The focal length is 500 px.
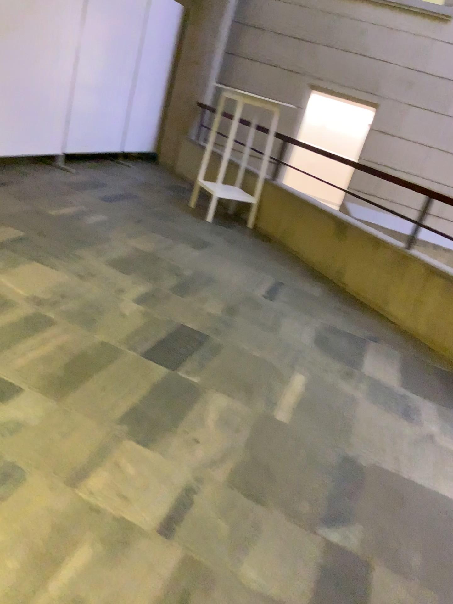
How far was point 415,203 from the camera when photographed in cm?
365

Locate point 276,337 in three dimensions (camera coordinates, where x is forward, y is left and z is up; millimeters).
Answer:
(2818, -283, -236)

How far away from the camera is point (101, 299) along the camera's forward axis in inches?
104

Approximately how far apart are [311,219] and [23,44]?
2.78m

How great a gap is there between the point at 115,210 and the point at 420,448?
3089 mm

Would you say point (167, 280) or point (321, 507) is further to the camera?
point (167, 280)

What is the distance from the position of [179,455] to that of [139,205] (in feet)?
10.8

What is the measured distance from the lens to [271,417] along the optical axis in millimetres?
2086

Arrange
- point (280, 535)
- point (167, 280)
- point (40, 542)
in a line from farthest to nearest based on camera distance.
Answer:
point (167, 280), point (280, 535), point (40, 542)

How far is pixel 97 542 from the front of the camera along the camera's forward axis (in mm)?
1322

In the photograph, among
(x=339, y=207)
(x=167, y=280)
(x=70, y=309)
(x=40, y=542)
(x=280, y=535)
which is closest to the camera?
(x=40, y=542)

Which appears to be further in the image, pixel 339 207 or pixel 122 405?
pixel 339 207

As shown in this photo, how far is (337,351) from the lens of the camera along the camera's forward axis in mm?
2873

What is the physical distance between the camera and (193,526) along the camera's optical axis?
57.4 inches

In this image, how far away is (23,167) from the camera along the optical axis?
187 inches

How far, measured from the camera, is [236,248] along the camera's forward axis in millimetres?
4223

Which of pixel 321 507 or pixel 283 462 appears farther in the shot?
pixel 283 462

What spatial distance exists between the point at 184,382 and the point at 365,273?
2162 mm

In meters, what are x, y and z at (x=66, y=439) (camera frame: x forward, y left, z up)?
(1.65, 0.52, -0.47)

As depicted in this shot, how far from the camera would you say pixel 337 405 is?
91.3 inches

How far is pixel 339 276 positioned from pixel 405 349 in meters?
1.03

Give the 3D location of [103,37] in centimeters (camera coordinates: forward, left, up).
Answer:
(495, 120, 254)

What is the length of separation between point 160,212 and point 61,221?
1.15 metres
